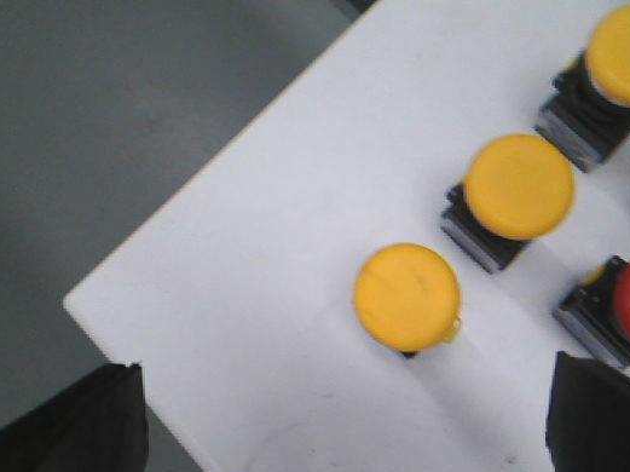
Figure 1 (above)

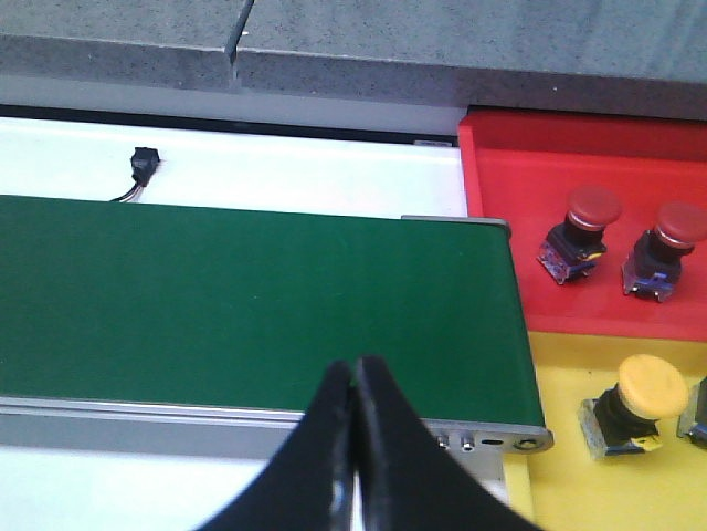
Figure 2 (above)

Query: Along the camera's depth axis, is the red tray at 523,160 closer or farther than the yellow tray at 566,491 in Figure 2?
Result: farther
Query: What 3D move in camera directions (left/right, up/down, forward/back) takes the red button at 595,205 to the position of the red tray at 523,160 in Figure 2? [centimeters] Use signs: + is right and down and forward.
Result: -0.3, -5.8, +14.8
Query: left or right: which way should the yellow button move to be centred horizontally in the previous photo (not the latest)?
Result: left
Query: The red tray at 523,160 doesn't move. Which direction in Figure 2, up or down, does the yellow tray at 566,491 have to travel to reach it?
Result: up
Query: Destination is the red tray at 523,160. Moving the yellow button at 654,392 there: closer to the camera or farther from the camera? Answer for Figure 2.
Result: farther
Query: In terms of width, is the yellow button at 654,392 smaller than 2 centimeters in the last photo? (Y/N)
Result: N
